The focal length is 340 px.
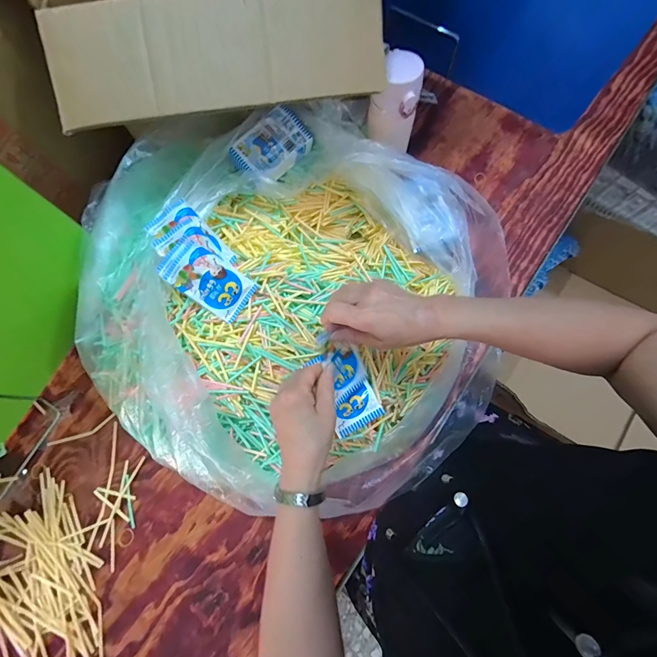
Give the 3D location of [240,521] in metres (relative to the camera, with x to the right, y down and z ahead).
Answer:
(-0.124, 0.274, 0.479)

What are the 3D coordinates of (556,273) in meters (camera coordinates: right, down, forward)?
(0.631, -0.152, 0.937)

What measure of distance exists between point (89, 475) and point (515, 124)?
922 millimetres

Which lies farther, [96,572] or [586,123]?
[586,123]

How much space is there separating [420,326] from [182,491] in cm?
41.2

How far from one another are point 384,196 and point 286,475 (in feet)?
1.260

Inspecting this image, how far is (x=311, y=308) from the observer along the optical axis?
47.5 cm

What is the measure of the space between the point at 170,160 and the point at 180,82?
0.489 feet

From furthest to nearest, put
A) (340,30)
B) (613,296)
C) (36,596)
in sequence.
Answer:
1. (613,296)
2. (36,596)
3. (340,30)

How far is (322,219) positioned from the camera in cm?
53.2

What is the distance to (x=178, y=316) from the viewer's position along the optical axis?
17.95 inches

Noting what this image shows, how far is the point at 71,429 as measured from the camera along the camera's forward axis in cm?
50.6

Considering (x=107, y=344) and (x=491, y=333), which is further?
(x=107, y=344)

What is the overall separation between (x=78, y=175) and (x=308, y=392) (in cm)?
51.2

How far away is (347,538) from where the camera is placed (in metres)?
0.459

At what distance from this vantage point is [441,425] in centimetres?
48.6

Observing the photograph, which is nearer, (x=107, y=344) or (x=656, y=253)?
(x=107, y=344)

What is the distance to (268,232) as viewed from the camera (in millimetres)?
505

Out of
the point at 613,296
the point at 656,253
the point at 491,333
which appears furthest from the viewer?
the point at 613,296

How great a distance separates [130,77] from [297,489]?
0.478m

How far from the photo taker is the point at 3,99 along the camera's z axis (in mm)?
425

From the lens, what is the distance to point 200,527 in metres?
0.474

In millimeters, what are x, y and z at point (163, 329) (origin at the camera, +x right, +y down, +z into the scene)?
(-196, 2, 400)
